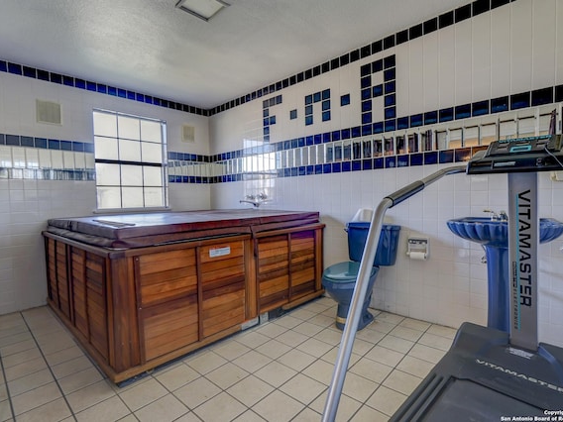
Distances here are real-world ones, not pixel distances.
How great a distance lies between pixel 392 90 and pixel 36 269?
166 inches

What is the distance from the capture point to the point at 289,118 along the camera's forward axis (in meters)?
3.88

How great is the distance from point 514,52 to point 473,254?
1.57m

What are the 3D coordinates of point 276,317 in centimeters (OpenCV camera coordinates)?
(-6, 104, 305)

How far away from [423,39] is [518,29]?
2.23 ft

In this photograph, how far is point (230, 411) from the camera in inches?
69.0

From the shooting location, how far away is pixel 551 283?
2350 mm

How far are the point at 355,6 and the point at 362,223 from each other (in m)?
1.84

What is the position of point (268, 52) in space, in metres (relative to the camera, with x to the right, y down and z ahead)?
(-0.14, -1.64, 3.22)

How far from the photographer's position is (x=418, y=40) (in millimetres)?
2841

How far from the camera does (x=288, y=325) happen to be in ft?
9.52

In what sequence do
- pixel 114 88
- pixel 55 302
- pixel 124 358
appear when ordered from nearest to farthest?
pixel 124 358
pixel 55 302
pixel 114 88

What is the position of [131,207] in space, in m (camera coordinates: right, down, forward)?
(-2.03, -0.05, 4.14)

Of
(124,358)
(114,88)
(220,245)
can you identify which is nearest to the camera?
(124,358)

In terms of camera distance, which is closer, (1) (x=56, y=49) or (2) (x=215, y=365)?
(2) (x=215, y=365)

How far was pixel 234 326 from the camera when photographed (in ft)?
8.71

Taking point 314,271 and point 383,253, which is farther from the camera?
point 314,271

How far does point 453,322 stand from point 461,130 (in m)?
1.64

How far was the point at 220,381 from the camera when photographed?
2030mm

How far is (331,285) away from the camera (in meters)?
2.67

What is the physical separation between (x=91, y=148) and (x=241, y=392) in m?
3.37

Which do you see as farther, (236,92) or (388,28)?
(236,92)

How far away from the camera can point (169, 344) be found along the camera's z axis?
2.20 m
